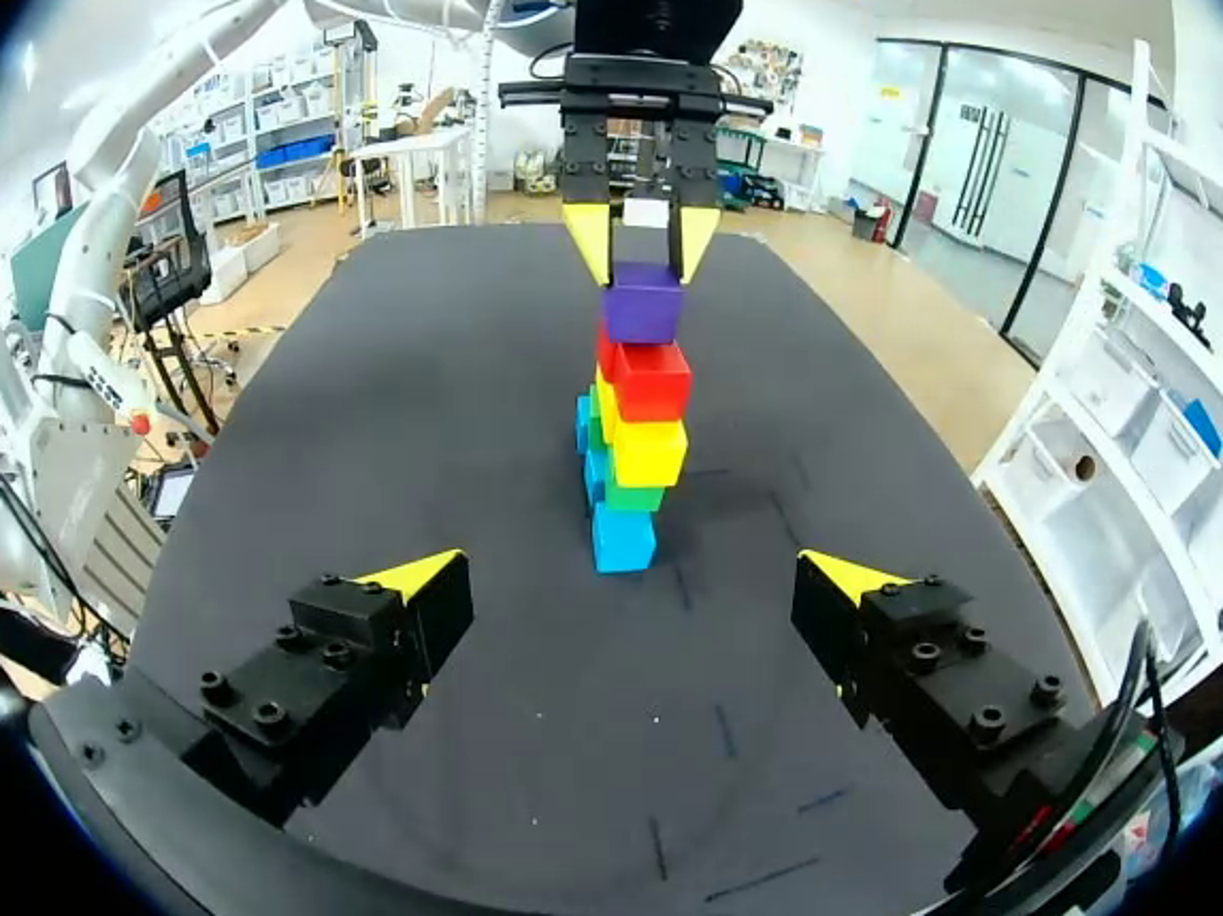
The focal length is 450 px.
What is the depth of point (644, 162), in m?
2.36
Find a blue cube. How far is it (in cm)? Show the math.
Pixel: (623, 533)
Opposite edges: (593, 536), (655, 536)
Apparent span = 655 - 593 = 62 px
Real span ≈ 3.3 cm
Distance = focal length × real span / apparent span = 450 × 3.3 / 62 = 24.0 cm
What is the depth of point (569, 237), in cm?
64.9
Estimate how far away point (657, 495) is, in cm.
23.5
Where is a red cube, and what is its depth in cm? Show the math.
Pixel: (650, 378)
Opposite edges: (651, 346), (651, 420)
Apparent span = 420 - 346 = 74 px
Real span ≈ 3.5 cm
Distance = focal length × real span / apparent span = 450 × 3.5 / 74 = 21.3 cm
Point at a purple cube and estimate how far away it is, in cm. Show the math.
Pixel: (642, 303)
Opposite edges: (604, 303), (680, 303)
Apparent span = 680 - 604 = 76 px
Real span ≈ 3.3 cm
Distance = focal length × real span / apparent span = 450 × 3.3 / 76 = 19.5 cm
